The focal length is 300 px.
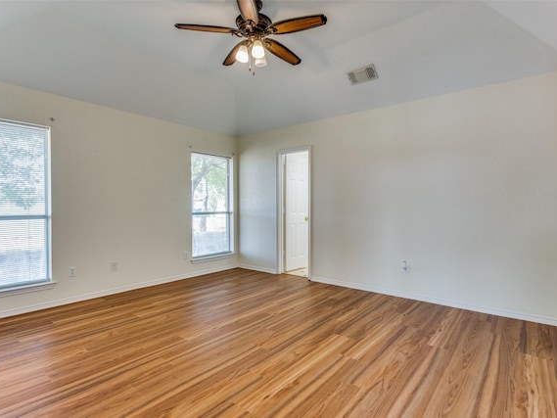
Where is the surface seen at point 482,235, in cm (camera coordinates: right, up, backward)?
(222, -29, -314)

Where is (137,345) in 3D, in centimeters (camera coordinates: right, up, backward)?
(-119, -115, -255)

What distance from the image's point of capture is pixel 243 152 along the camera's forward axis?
5.51 metres

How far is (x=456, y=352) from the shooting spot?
7.66 feet

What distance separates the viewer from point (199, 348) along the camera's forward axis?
8.16 feet

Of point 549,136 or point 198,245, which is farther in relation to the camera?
point 198,245

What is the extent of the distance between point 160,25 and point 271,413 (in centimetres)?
344

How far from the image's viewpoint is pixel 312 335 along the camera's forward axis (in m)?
2.69

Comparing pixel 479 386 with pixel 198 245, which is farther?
pixel 198 245

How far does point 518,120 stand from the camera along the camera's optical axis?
2.93 metres

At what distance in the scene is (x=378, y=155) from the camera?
154 inches

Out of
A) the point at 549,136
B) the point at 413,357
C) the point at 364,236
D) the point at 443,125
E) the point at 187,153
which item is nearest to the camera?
the point at 413,357

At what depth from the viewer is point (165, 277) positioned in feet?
15.0

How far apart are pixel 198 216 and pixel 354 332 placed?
328 cm

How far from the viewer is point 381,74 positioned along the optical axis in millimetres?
3400

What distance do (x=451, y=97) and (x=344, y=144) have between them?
1.42 m

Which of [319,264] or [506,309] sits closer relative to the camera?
[506,309]

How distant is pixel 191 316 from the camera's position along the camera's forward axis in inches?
125

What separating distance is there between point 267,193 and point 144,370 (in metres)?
3.44

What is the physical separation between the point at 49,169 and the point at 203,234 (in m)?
2.32

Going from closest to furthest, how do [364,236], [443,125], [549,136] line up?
1. [549,136]
2. [443,125]
3. [364,236]

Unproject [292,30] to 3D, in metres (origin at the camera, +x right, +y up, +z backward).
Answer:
(0.11, 1.45, -2.40)

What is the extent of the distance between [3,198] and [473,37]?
4972mm
